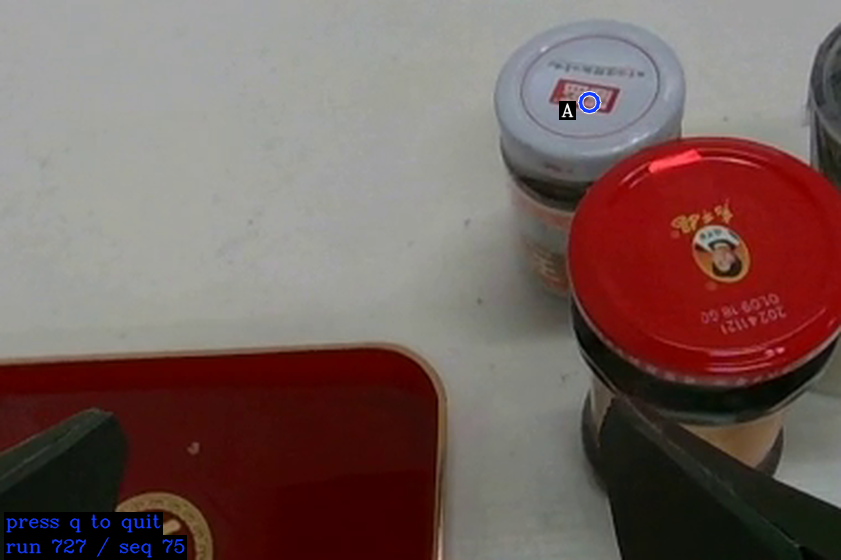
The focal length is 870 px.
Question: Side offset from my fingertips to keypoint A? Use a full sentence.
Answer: The horizontal offset in the image from the tool tip to keypoint A is 0.070 meters to the right.

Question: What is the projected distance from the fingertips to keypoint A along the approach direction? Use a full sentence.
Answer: The approach depth from the fingertips to keypoint A is about 0.150 meters.

